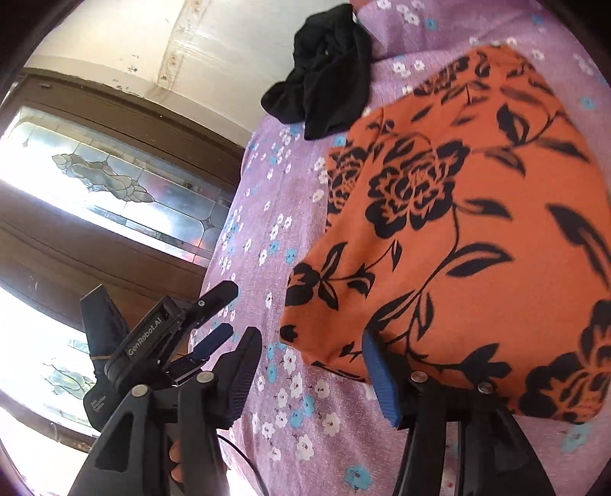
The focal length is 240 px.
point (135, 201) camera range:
71.0 centimetres
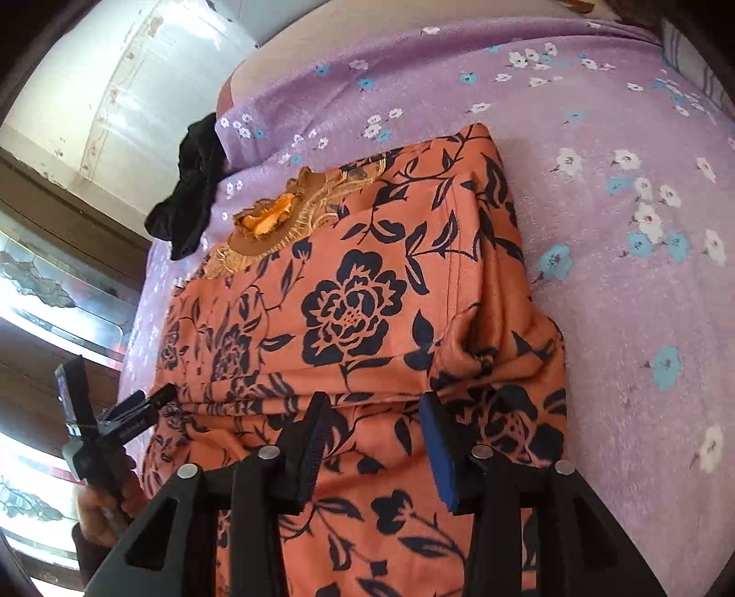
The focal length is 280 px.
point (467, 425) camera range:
12.4 centimetres
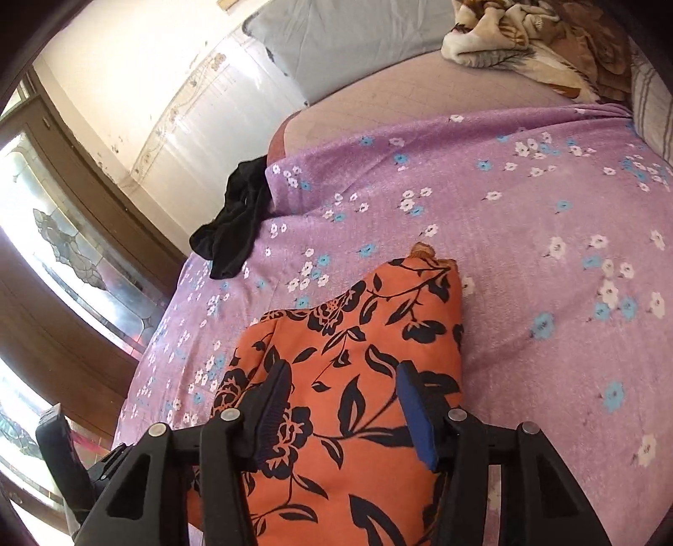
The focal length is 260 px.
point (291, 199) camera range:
54.8 centimetres
